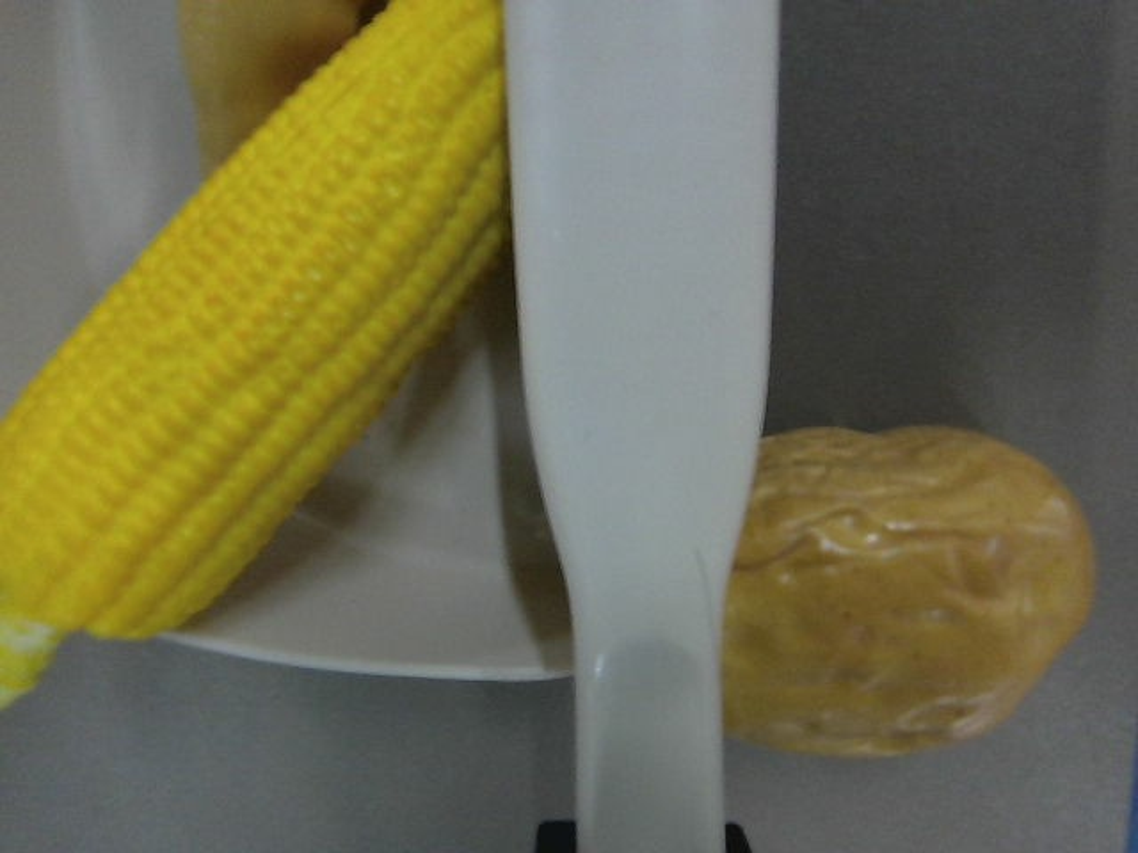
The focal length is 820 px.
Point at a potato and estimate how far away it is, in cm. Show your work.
Position in the image: (914, 573)
Edges: (908, 429), (908, 750)
Size in the image = 750 − 429 = 321 px
Real size ≈ 5.9 cm
Depth = focal length × real size ÷ size in the image = 820 × 5.9 ÷ 321 = 15.1 cm
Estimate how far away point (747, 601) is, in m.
0.146
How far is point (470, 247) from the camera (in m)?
0.147
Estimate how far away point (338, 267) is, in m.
0.139
